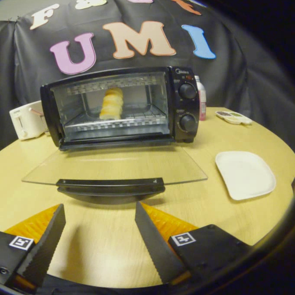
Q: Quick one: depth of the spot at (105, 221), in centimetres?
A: approximately 15.3 cm
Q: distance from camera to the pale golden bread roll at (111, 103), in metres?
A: approximately 0.312 m
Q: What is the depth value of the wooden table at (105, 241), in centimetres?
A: approximately 12.7 cm
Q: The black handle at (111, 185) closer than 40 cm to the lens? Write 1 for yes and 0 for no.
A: 1
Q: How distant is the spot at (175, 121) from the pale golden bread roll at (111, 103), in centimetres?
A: approximately 15.3 cm
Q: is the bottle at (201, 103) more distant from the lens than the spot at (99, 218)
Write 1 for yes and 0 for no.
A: 1
